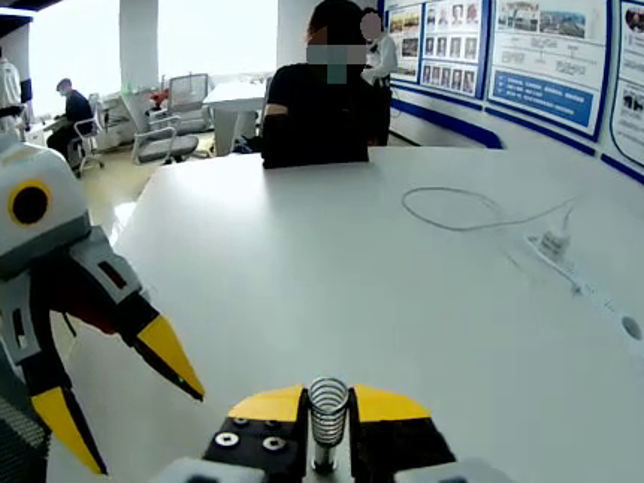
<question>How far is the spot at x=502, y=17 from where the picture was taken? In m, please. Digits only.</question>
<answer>1.83</answer>
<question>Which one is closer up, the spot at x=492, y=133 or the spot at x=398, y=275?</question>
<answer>spot at x=398, y=275</answer>
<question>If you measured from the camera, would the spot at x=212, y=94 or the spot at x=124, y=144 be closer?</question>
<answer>spot at x=212, y=94</answer>
